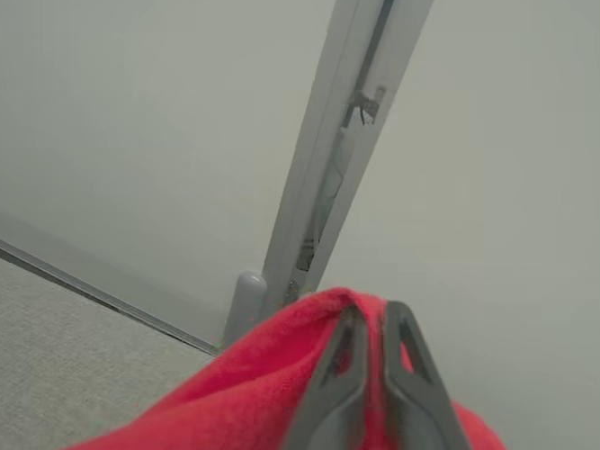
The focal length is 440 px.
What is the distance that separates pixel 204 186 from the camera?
1.725 ft

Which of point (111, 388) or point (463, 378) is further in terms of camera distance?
point (463, 378)

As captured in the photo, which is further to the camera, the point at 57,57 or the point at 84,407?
the point at 57,57

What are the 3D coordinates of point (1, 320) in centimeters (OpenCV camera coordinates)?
(-19.1, 6.2, 31.1)

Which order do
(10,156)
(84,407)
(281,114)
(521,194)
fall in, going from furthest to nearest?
(10,156)
(281,114)
(521,194)
(84,407)

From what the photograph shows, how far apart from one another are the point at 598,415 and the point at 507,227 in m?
0.258

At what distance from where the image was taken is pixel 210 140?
0.495 metres

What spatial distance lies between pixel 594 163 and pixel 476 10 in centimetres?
16.6

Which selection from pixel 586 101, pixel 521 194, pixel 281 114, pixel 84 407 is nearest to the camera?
pixel 84 407

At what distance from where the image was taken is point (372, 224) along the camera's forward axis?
18.72 inches

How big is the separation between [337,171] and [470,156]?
135mm

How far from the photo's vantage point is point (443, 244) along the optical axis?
0.450 meters

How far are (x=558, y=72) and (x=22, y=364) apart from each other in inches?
17.16

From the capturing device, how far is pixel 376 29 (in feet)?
1.288

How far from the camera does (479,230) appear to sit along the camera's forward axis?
1.403 ft

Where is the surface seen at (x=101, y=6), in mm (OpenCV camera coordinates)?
(-194, -214, 473)

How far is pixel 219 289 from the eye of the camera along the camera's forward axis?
59.1 cm

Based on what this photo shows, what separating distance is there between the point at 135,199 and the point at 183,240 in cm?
7.5

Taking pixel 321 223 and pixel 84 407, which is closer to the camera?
pixel 84 407

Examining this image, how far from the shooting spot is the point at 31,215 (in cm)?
65.7

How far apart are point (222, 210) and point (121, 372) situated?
253mm

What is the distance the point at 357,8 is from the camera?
38.7 centimetres

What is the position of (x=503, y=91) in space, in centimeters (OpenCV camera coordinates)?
(17.5, -11.6, 36.9)
